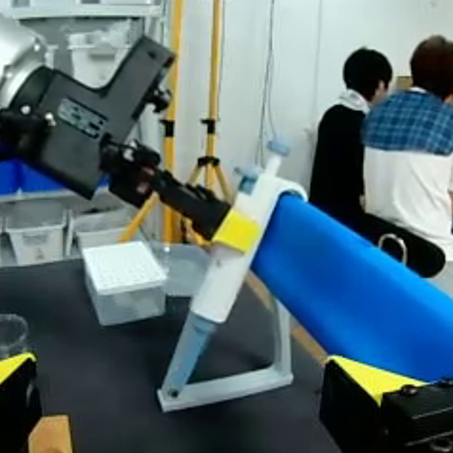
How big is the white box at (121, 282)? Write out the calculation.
True span ≈ 10.8 cm
Edge pixels: (89, 288), (164, 276)
Apparent span = √((164 − 89)² + (288 − 276)²) = 76 px
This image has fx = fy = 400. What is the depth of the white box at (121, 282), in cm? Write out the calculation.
Depth = focal length × true span / apparent span = 400 × 10.8 / 76 = 56.8 cm
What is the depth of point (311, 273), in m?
0.25
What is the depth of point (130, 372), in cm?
47.6
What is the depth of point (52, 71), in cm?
23.4
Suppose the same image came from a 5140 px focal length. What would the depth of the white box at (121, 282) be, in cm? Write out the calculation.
Depth = focal length × true span / apparent span = 5140 × 10.8 / 76 = 730.4 cm
